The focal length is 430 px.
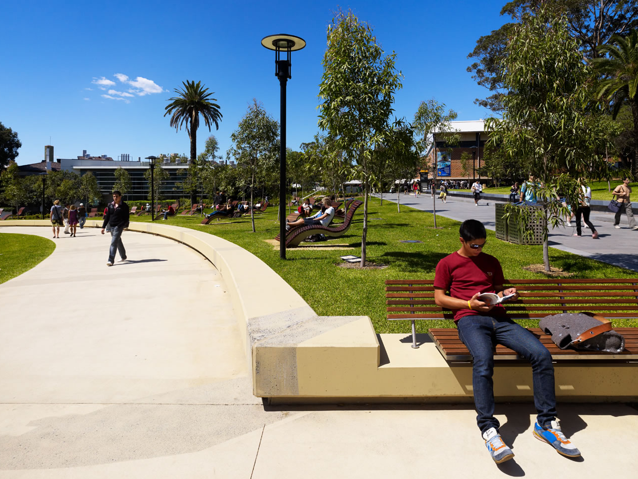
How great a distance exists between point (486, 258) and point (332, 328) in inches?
57.3

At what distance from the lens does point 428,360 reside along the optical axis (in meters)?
3.38

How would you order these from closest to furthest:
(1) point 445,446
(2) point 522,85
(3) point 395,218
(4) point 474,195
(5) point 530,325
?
(1) point 445,446, (5) point 530,325, (2) point 522,85, (3) point 395,218, (4) point 474,195

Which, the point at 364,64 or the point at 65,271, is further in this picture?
the point at 65,271

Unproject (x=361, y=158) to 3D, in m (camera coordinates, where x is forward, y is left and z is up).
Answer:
(8.62, -0.86, 1.65)

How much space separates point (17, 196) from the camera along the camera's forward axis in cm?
5292

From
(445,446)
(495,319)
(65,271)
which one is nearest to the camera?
(445,446)

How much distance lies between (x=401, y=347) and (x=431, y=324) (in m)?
1.55

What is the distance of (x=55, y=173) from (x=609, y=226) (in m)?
67.5

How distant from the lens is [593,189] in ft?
98.6

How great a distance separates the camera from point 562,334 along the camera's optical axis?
10.5 ft

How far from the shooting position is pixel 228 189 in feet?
72.4

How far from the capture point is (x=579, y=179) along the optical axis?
24.3 feet

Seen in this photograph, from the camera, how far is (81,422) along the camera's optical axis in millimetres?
3208

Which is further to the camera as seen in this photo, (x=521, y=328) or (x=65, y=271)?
(x=65, y=271)

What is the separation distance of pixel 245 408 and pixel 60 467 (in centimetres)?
124

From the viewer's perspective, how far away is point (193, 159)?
144 feet

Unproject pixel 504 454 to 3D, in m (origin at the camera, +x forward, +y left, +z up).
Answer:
(2.56, -1.13, -1.30)

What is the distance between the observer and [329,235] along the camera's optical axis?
10.9 metres

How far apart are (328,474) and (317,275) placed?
5550mm

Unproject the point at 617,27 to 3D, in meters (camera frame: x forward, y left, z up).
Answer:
(33.29, -23.79, 16.92)

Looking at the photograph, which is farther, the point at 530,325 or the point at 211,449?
the point at 530,325

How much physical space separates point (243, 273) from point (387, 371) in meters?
3.94
